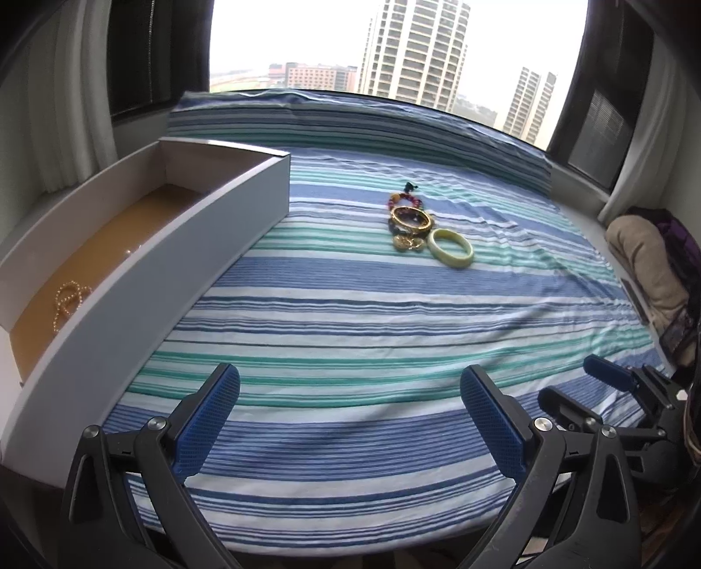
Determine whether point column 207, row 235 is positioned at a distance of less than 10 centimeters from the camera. nope
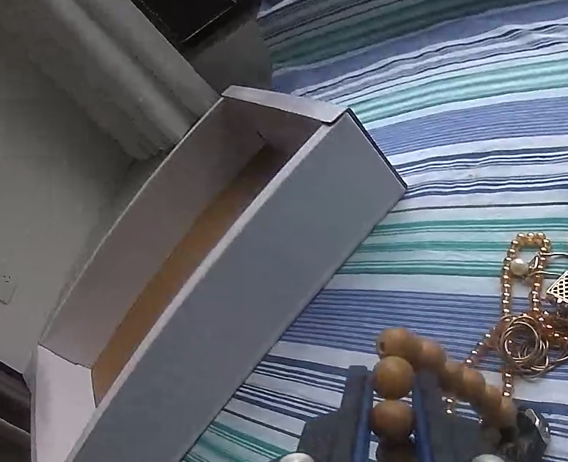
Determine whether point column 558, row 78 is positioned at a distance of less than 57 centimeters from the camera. yep
